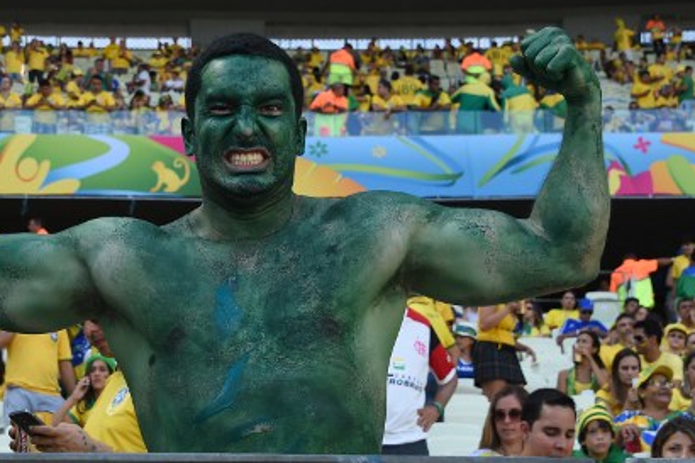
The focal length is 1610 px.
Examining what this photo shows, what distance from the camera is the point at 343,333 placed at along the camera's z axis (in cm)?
267

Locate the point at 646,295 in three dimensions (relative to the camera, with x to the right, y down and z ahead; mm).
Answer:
(2944, 633, 16136)

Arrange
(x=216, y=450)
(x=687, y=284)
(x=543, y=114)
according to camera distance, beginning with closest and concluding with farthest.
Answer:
(x=216, y=450), (x=687, y=284), (x=543, y=114)

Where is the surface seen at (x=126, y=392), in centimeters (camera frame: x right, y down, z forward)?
(-62, 45, 452)

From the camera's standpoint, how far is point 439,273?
2.81 metres

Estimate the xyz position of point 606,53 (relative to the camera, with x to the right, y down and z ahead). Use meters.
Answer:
(4.99, -3.44, 31.46)

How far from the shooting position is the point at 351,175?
21578mm

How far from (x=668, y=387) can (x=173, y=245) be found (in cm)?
618

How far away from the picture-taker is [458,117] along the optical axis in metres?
21.8

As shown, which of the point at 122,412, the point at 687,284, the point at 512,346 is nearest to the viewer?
the point at 122,412

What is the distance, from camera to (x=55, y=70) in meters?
28.5

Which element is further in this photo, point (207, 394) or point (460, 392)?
point (460, 392)

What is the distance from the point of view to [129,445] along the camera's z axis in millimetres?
4489

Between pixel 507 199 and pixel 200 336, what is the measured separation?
1913 cm

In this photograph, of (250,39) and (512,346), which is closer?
(250,39)

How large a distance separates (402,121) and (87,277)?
19.0m

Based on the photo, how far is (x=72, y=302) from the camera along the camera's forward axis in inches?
110

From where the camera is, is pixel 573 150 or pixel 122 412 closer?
pixel 573 150

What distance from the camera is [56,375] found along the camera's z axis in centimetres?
896

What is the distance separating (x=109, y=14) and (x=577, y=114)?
32136 millimetres

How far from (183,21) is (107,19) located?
5.76ft

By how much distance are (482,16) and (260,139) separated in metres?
31.9

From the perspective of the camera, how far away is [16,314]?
2781 millimetres
